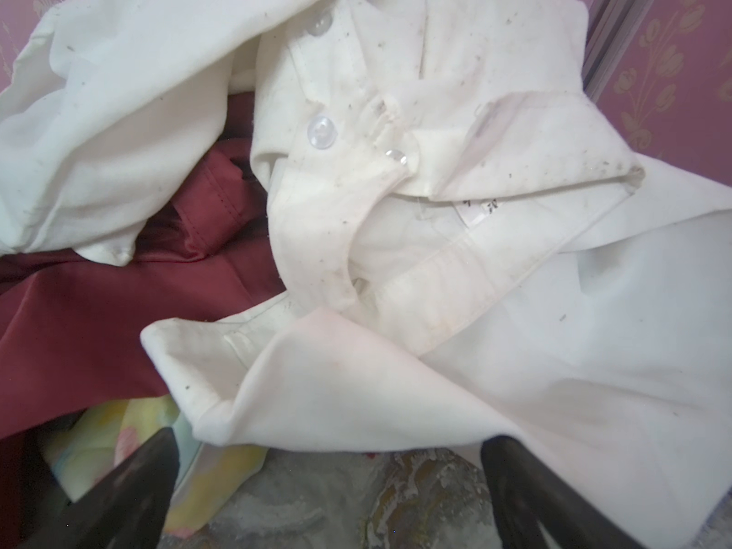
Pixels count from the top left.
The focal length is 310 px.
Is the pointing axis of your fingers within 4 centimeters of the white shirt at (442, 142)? no
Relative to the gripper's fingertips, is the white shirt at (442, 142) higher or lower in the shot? higher
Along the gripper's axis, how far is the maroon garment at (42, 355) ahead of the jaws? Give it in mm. 25 millimeters
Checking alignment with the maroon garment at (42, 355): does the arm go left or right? left
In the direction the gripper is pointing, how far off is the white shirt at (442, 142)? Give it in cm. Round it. 9 centimeters
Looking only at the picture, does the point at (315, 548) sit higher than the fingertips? no
